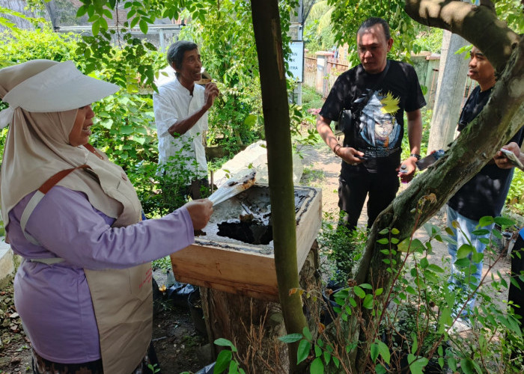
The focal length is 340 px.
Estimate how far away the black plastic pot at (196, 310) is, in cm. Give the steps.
Edge pixels: (195, 288), (205, 338)
Actual size ~ 41.2 cm
Size in the image = sqrt((205 - 195)**2 + (338 - 288)**2) = 51 px
Depth = focal length * actual size / size in the image = 340 * 41.2 / 51 = 274.7 cm
